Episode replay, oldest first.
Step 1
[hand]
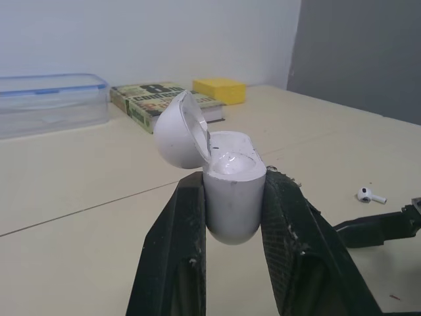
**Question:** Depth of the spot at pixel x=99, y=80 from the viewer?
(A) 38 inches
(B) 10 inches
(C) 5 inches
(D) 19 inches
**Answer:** (D) 19 inches

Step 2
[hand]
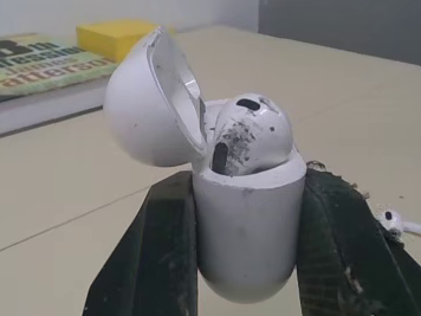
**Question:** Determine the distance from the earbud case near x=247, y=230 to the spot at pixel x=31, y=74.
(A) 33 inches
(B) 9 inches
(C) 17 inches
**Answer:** (C) 17 inches

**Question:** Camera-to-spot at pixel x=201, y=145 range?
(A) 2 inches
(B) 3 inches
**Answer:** (B) 3 inches

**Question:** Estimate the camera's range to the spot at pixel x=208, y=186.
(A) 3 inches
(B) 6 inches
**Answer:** (A) 3 inches

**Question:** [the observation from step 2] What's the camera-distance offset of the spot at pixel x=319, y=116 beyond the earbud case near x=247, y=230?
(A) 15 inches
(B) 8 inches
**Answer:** (A) 15 inches

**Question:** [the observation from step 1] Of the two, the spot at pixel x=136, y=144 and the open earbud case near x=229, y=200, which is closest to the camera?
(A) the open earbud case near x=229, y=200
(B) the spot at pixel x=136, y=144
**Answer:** (A) the open earbud case near x=229, y=200

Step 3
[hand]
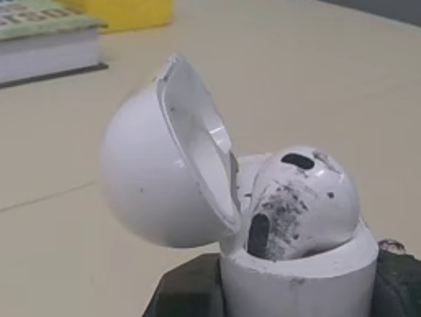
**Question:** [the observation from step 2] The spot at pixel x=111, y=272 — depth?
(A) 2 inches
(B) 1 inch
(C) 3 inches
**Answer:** (C) 3 inches

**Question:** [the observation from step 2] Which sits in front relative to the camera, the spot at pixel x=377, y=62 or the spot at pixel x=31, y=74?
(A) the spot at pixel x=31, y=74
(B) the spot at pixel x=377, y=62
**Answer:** (A) the spot at pixel x=31, y=74

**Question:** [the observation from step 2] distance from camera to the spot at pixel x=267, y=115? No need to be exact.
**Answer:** 3 inches

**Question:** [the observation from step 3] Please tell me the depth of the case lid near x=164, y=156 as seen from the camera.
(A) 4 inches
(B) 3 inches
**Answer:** (B) 3 inches

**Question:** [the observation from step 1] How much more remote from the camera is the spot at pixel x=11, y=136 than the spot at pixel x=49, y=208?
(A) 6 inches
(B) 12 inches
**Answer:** (A) 6 inches

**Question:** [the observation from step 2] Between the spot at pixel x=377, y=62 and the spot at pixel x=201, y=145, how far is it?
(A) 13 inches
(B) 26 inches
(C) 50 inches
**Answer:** (B) 26 inches

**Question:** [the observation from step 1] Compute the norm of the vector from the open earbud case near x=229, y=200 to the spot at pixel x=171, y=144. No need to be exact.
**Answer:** 1 inch

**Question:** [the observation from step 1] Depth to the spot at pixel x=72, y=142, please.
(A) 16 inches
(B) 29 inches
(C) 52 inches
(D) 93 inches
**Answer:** (A) 16 inches

